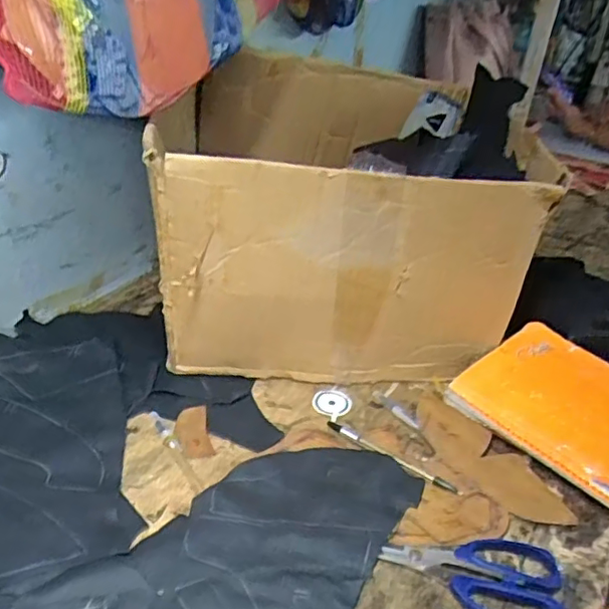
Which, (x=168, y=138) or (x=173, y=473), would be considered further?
(x=168, y=138)

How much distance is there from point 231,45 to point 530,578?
524 millimetres

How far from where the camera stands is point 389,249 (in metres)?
0.530

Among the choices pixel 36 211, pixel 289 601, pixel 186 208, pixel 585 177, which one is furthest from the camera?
pixel 585 177

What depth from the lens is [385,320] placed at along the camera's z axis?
580 millimetres

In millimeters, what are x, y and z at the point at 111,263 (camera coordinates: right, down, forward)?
(-243, -48, 765)

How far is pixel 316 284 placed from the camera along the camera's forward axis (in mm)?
551

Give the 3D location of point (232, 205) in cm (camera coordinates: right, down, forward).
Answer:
(-5.8, -7.8, 50.1)

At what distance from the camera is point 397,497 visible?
0.495 meters

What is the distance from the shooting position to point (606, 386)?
0.569 m

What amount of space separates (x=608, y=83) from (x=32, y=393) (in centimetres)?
161.4

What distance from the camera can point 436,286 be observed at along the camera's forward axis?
56.3 centimetres

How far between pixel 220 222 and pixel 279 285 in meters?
0.079

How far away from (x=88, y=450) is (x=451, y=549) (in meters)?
0.324

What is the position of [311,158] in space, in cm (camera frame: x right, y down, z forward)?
(1.0, -20.4, 88.0)

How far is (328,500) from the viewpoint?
0.487 metres

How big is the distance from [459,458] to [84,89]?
428mm

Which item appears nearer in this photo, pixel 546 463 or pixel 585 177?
pixel 546 463

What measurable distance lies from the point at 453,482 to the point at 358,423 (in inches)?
4.49

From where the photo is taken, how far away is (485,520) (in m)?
0.481

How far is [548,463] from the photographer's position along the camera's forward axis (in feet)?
1.724

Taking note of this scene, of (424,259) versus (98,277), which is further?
(98,277)

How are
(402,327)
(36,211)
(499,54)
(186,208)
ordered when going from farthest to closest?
(499,54), (36,211), (402,327), (186,208)
